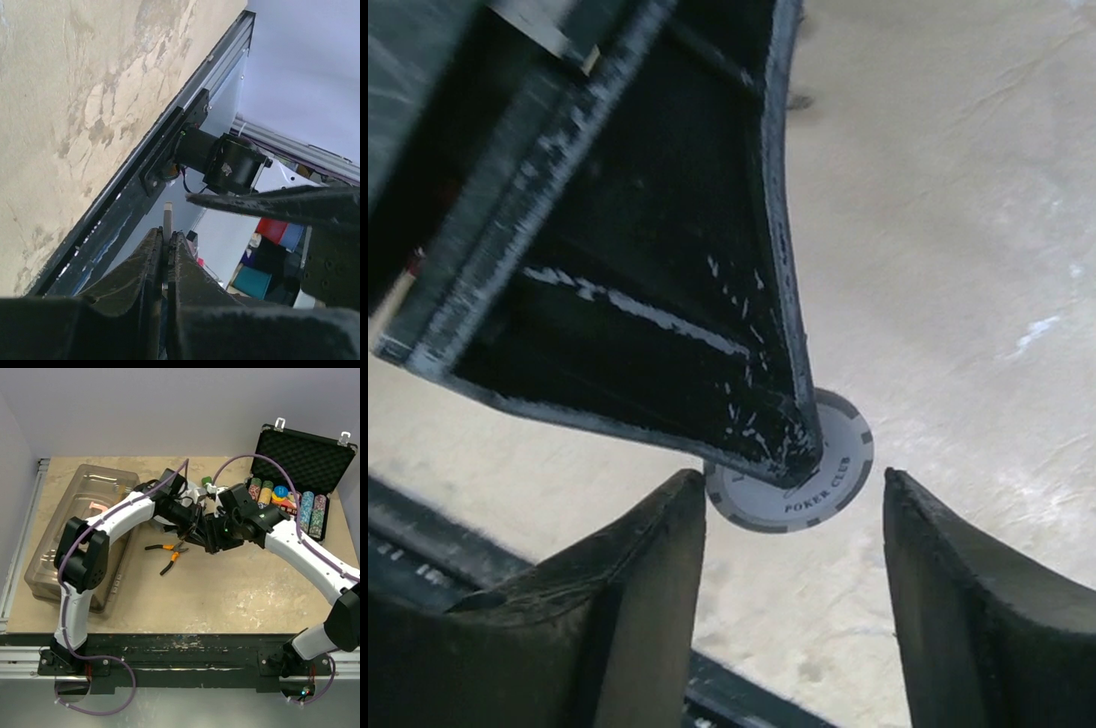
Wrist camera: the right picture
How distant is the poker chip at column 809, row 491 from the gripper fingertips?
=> 0.4 cm
